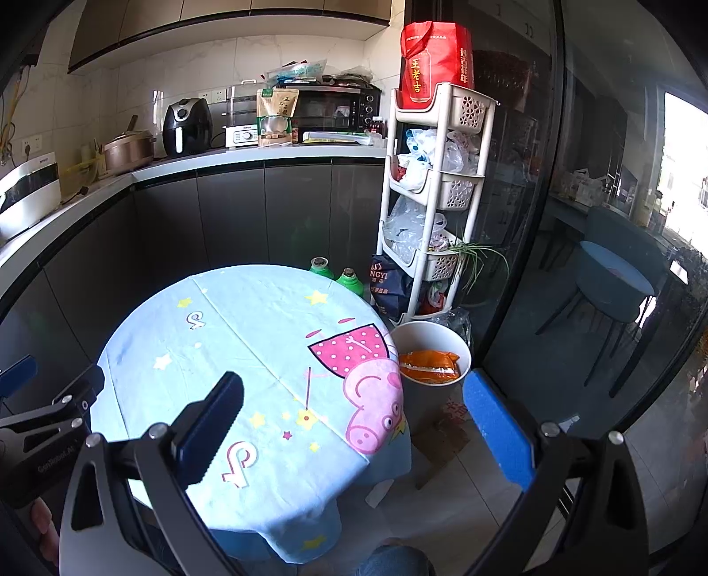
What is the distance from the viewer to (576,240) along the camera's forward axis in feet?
3.735

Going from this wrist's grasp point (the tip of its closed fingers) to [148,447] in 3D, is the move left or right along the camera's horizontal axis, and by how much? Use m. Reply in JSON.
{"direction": "left", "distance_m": 0.063}

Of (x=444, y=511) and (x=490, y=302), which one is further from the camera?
(x=490, y=302)

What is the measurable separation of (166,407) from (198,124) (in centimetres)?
129.5

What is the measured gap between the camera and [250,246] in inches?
47.61

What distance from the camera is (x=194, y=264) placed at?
114.0 centimetres

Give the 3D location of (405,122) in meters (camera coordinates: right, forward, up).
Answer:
(0.202, 0.904, 0.679)

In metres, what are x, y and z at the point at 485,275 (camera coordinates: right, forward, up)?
(0.501, 0.946, 0.073)

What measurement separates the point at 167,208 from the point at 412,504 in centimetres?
148.3

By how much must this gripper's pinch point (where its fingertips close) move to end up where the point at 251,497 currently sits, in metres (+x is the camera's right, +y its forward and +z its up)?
(-0.117, 0.099, -0.192)

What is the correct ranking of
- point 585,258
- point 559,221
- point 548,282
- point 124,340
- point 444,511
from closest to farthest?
point 124,340 → point 444,511 → point 585,258 → point 559,221 → point 548,282

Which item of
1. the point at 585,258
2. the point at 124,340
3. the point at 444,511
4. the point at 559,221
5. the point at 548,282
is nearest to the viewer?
the point at 124,340

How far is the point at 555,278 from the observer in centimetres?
130.6

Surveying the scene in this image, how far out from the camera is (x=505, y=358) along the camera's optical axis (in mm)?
1121

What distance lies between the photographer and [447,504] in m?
0.640

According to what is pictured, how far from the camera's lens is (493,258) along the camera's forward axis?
0.890 metres

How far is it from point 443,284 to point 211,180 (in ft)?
3.658

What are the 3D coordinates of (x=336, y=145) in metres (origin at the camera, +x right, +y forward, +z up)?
(-0.078, 1.083, 0.665)

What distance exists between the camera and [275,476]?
255mm

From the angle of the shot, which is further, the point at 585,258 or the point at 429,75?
the point at 585,258

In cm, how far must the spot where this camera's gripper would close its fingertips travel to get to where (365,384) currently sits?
26.8

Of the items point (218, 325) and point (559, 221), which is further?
point (559, 221)

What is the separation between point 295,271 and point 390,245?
62.2 cm

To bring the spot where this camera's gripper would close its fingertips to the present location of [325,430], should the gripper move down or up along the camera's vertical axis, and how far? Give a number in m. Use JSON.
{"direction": "down", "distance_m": 0.136}

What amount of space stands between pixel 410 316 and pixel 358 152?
766mm

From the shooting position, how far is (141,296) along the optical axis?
3.036ft

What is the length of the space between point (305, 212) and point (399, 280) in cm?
54.0
